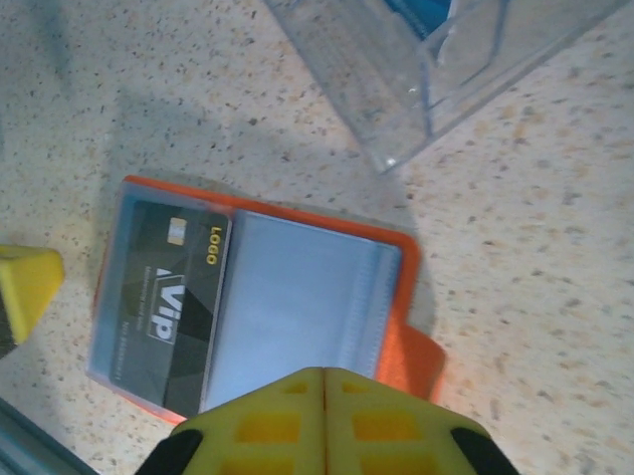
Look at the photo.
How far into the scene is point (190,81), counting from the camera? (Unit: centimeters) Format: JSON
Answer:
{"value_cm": 18.8}
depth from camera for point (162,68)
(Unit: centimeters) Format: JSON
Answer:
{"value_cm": 19.7}
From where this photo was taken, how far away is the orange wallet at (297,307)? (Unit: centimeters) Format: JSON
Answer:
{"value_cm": 14.6}
